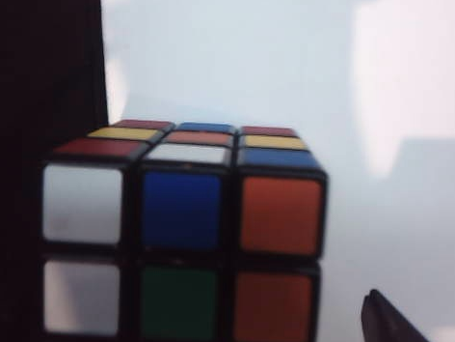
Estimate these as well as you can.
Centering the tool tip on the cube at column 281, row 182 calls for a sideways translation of 1.6 cm to the right.
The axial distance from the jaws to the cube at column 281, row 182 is 0.6 cm.
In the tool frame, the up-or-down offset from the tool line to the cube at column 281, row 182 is 3.0 cm up.
